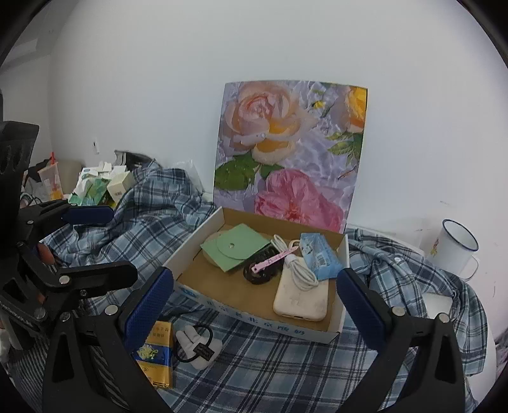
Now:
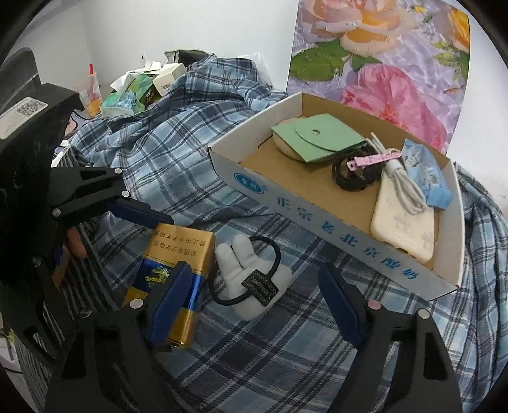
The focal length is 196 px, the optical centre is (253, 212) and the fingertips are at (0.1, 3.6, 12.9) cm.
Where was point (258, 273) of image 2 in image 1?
[201, 344]
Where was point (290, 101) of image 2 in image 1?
[214, 218]
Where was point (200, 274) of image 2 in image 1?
[169, 347]
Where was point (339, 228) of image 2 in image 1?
[244, 315]
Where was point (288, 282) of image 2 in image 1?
[220, 347]
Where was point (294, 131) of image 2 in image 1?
[216, 247]
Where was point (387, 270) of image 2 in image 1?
[285, 332]
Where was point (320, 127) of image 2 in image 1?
[234, 240]
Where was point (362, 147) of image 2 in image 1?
[265, 249]
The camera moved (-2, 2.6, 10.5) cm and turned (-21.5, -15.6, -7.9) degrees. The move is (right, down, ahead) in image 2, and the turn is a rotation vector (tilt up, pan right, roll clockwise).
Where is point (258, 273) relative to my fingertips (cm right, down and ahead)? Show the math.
Same point in image 1: (201, 344)
Lens distortion: too large to triangulate
Estimated depth ≈ 11.3 cm
Right of the camera = (x − centre x) × depth ÷ focal length = (258 − 253) × 11.3 ÷ 196 = 0.3 cm
Down from the camera = (y − centre y) × depth ÷ focal length = (273 − 212) × 11.3 ÷ 196 = 3.5 cm
From the fingertips = (right, down, depth) − fingertips = (0.3, 3.5, 11.3) − (0.1, 3.6, 12.9) = (0.2, -0.1, -1.6) cm
Between the fingers? yes
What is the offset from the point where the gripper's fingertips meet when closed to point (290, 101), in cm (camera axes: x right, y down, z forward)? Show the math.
Same point in image 1: (214, 218)
Lens distortion: too large to triangulate
Estimated depth ≈ 23.2 cm
Right of the camera ≈ 5.0 cm
Down from the camera ≈ -15.1 cm
From the fingertips = (right, down, depth) − fingertips = (5.0, -15.1, 23.2) − (0.1, 3.6, 12.9) = (4.9, -18.7, 10.3) cm
Between the fingers? no
